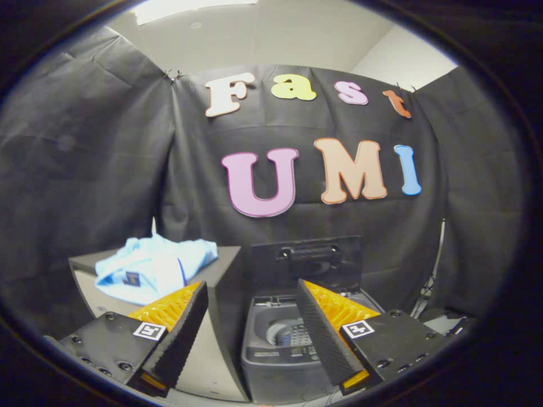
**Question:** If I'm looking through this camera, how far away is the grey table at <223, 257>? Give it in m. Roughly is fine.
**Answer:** 0.39 m

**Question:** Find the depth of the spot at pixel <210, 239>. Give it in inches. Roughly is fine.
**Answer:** 29 in

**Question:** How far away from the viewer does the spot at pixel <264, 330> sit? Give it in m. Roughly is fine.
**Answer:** 0.42 m

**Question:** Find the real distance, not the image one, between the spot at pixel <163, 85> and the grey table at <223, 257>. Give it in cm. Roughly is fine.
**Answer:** 103 cm

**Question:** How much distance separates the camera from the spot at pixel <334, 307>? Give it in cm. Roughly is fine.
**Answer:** 10 cm

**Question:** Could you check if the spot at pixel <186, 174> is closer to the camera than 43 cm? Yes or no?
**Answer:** No

